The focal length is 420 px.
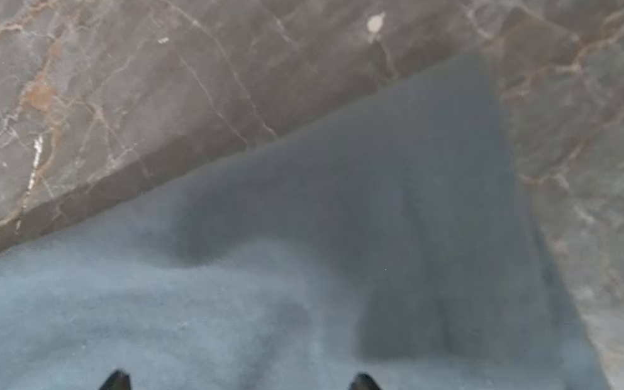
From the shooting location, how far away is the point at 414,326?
120 millimetres

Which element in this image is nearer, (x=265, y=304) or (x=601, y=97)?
(x=601, y=97)

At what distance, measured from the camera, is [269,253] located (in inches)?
4.78

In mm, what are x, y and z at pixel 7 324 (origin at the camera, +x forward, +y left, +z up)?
(140, 110, -44)

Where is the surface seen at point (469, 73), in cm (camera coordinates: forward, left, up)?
(10.6, -3.6, 2.8)

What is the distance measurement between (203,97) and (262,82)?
0.018 m

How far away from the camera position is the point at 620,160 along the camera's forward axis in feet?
0.346

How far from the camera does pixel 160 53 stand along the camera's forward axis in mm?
115

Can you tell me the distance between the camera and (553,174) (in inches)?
4.25

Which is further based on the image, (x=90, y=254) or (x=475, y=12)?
(x=90, y=254)

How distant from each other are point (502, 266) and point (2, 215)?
0.155 metres

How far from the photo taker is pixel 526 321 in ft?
0.378

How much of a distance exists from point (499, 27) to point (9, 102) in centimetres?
14.7

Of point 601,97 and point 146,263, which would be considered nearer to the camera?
point 601,97

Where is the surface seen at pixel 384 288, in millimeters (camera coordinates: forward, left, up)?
(119, -17, -22)

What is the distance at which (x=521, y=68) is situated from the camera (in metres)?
0.104

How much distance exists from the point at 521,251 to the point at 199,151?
86mm

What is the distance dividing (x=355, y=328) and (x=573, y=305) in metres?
0.051

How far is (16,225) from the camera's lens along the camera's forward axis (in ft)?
0.440

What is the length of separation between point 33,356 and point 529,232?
0.523ft

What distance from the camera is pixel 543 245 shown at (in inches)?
4.38
